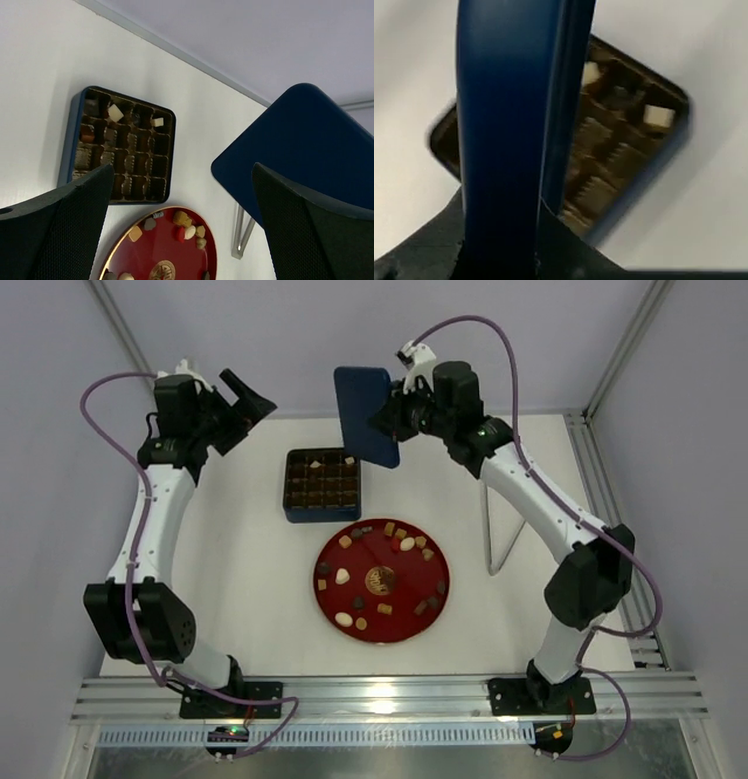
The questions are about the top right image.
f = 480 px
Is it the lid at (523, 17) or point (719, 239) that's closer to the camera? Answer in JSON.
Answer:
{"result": "lid at (523, 17)"}
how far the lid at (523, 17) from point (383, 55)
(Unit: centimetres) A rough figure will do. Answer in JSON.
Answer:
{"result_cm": 55}
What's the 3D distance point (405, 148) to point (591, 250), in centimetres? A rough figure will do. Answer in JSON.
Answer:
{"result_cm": 46}
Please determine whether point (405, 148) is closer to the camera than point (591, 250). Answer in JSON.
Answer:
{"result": false}
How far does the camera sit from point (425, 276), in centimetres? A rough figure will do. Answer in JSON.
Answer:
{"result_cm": 7}
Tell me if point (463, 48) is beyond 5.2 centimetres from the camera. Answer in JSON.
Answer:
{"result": true}
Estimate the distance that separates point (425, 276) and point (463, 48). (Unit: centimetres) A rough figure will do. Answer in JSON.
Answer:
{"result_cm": 3}
